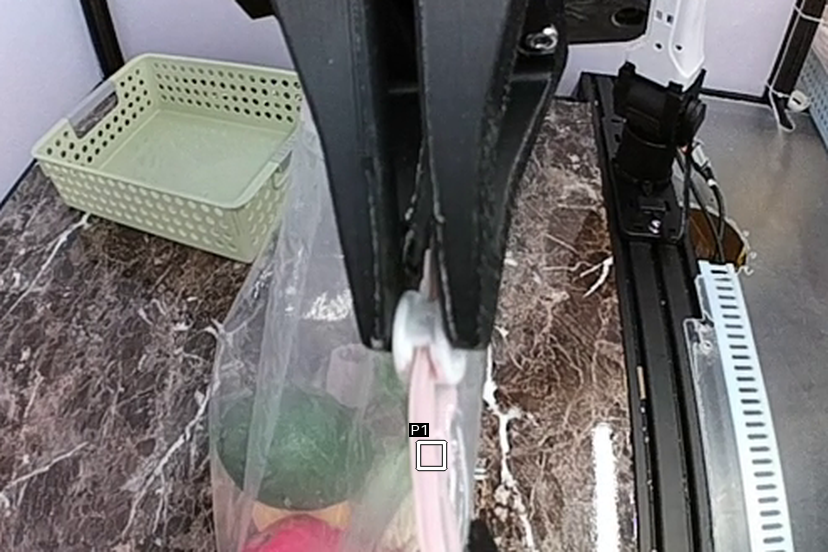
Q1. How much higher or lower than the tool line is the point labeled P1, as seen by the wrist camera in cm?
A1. 2.5 cm up

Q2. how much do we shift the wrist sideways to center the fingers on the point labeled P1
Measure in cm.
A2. 0.4 cm left

